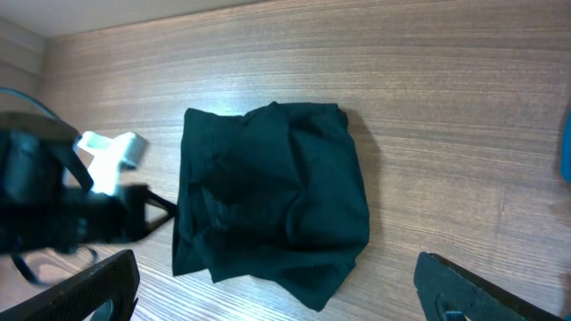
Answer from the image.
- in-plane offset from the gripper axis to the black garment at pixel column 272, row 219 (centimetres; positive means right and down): [-1.6, 17.1]
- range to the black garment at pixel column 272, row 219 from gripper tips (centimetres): 31.0
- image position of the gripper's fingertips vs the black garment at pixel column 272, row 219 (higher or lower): lower
